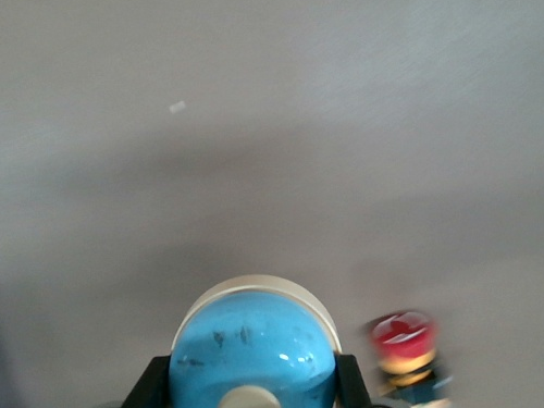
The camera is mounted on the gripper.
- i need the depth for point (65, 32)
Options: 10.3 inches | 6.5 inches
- 10.3 inches
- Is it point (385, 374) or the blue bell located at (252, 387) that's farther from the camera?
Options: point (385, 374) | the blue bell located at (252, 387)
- point (385, 374)
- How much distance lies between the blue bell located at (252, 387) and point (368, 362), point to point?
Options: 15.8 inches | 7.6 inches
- 7.6 inches
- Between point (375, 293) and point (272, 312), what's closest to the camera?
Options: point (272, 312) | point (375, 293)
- point (272, 312)
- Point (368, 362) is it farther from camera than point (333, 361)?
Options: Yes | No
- Yes
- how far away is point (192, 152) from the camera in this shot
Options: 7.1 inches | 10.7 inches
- 10.7 inches
